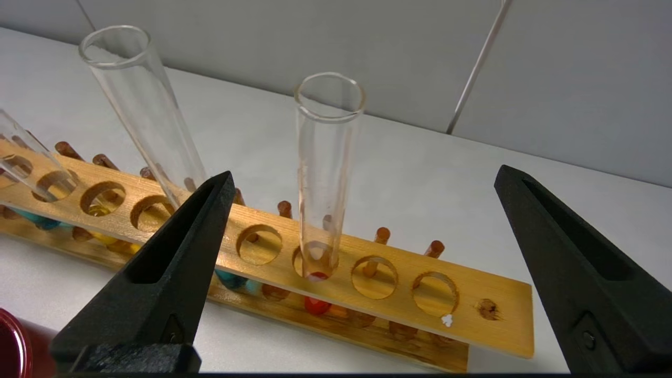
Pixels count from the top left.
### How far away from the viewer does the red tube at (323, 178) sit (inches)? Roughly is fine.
About 4 inches.

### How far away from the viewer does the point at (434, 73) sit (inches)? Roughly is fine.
About 12 inches.

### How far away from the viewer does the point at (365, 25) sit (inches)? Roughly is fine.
About 11 inches.

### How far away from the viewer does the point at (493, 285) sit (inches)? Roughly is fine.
About 6 inches.

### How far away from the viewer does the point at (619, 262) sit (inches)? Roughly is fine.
About 3 inches.

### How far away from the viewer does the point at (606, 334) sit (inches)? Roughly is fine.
About 3 inches.

